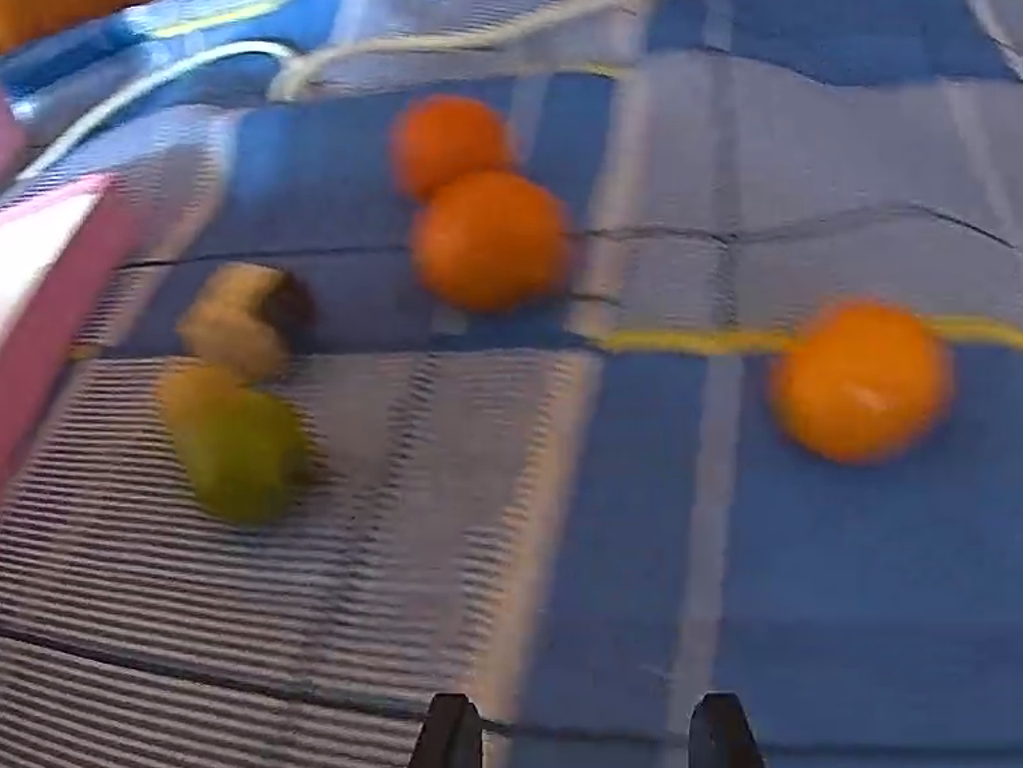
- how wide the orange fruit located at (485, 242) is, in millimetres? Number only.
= 43
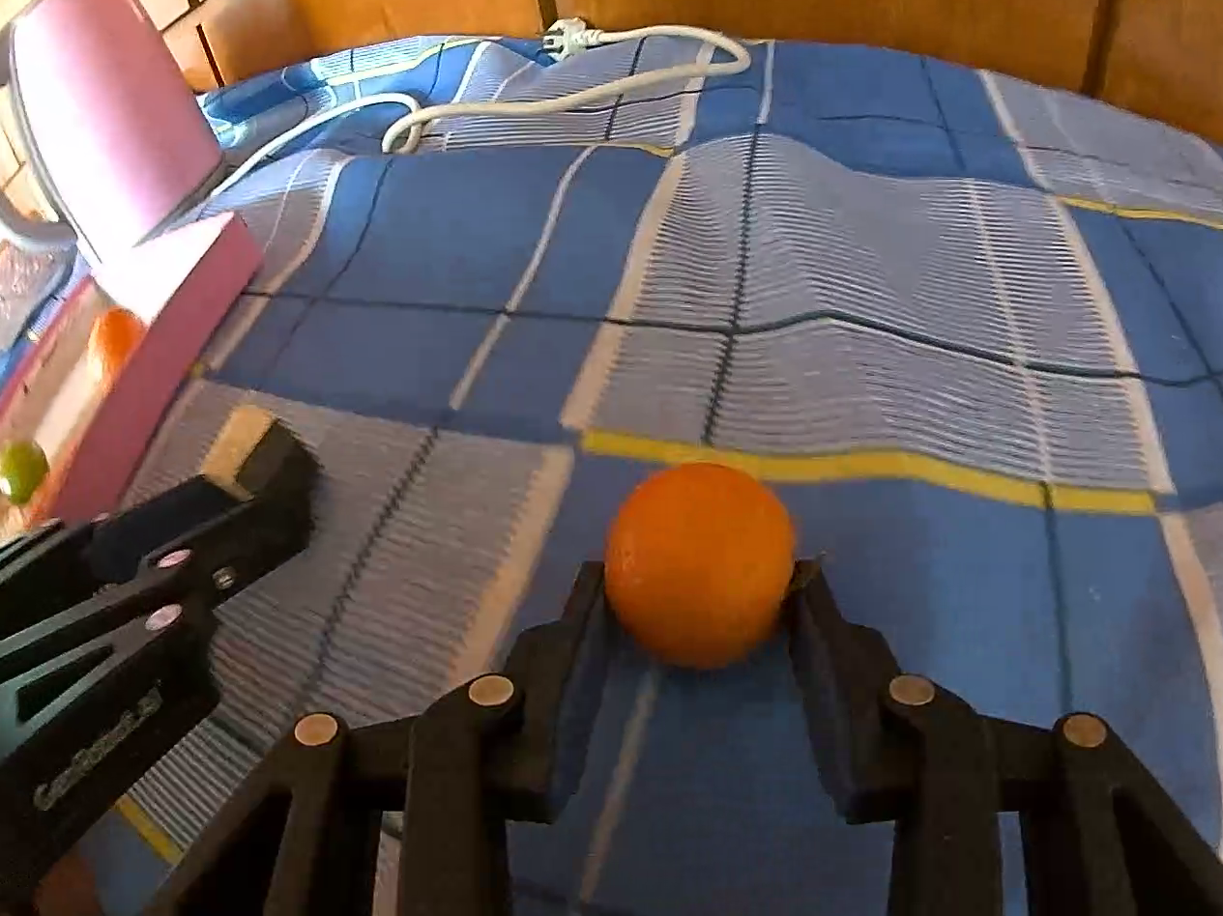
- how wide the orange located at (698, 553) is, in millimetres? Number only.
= 34
